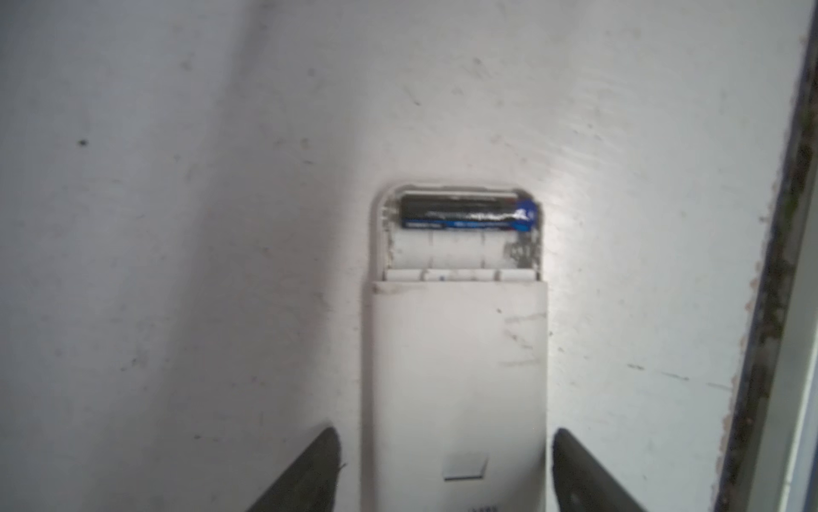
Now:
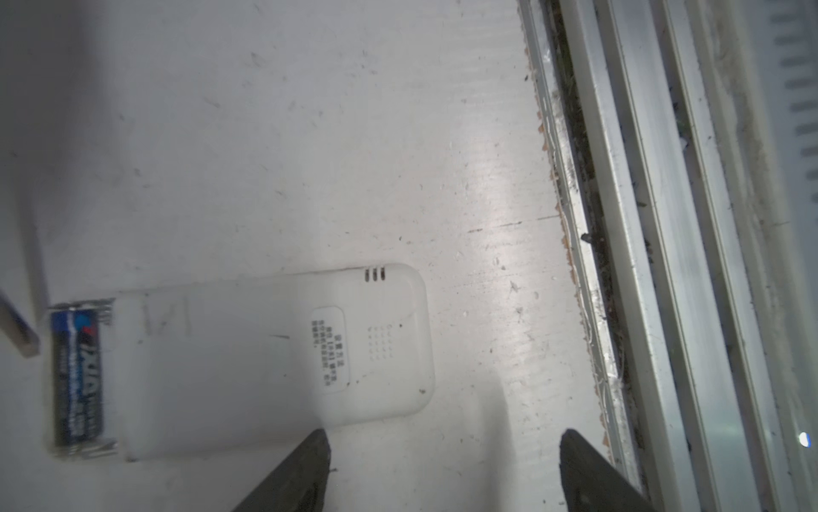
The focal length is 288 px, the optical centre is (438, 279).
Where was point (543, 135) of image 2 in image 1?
[751, 293]
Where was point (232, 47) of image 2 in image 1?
[457, 45]
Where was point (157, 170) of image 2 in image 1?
[327, 151]
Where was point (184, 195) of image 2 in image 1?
[344, 190]
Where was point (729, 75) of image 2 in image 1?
out of view
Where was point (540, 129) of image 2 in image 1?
[751, 284]
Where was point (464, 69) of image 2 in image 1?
[699, 178]
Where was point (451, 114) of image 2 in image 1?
[664, 223]
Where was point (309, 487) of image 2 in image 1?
on the gripper
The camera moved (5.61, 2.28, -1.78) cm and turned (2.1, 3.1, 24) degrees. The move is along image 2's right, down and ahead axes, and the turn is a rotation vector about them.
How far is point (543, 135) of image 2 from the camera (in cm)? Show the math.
Same point in image 1: (751, 293)
Lens distortion: small, but non-square pixels can throw off triangulation
Depth by eye ≈ 13.3 cm
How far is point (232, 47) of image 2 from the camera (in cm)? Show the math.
Same point in image 1: (457, 45)
Lens distortion: small, but non-square pixels can throw off triangulation
Depth by eye ≈ 11.8 cm
